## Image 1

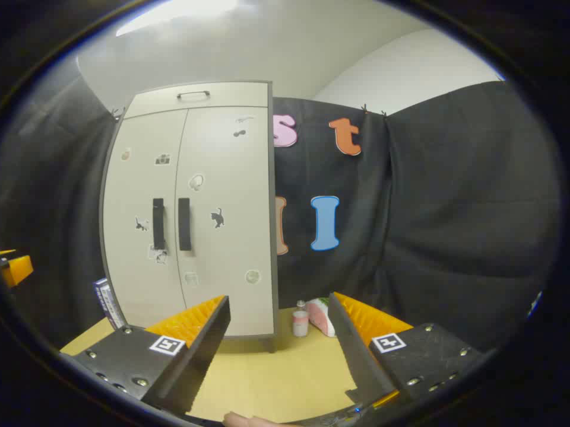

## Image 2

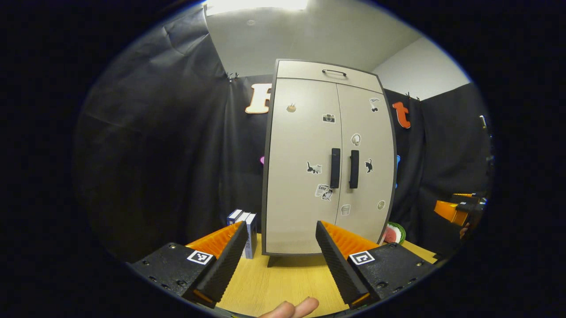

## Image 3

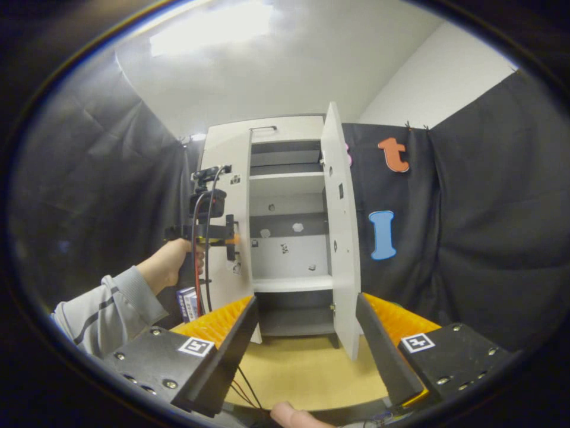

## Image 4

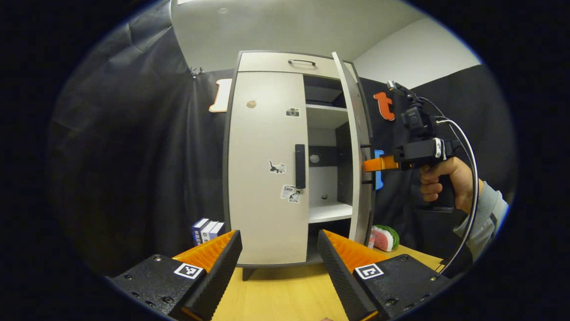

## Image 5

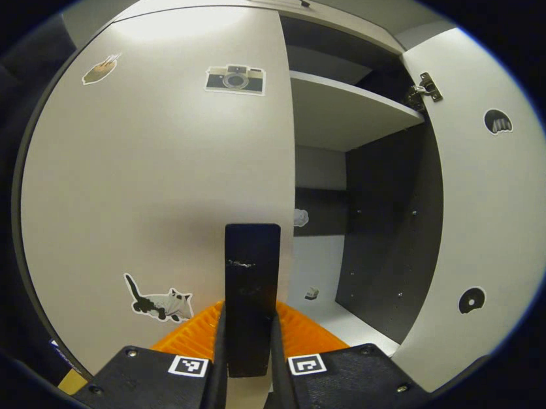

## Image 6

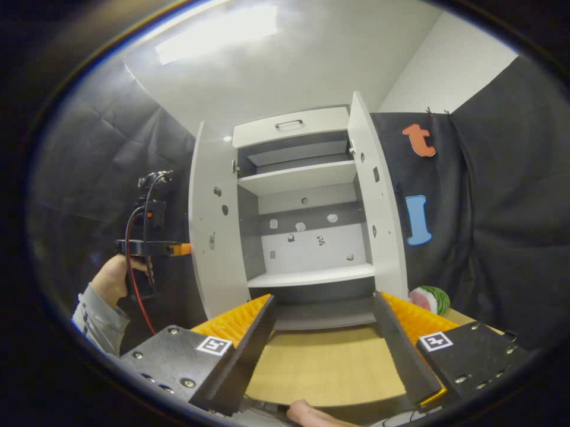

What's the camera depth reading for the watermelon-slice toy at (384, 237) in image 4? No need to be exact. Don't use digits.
six hundred five millimetres
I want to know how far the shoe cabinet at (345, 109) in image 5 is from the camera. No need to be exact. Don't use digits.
two hundred sixty-seven millimetres
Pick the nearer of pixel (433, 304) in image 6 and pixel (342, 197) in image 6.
pixel (433, 304) in image 6
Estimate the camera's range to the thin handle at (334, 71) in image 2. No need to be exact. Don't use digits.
four hundred eighty-seven millimetres
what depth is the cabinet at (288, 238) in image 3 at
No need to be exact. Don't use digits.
nine hundred thirty-two millimetres
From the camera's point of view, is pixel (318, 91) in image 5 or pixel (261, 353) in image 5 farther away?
pixel (318, 91) in image 5
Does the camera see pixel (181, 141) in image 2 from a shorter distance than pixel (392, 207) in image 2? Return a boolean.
true
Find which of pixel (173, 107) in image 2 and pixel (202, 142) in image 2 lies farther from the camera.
pixel (202, 142) in image 2
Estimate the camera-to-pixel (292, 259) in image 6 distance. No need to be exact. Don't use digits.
nine hundred twenty-nine millimetres
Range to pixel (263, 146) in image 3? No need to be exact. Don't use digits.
seven hundred twenty-nine millimetres
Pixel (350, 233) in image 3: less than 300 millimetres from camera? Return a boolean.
false
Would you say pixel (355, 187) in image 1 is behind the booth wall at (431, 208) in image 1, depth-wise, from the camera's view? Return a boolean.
true
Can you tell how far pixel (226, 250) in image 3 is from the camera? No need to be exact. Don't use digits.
five hundred sixty-three millimetres
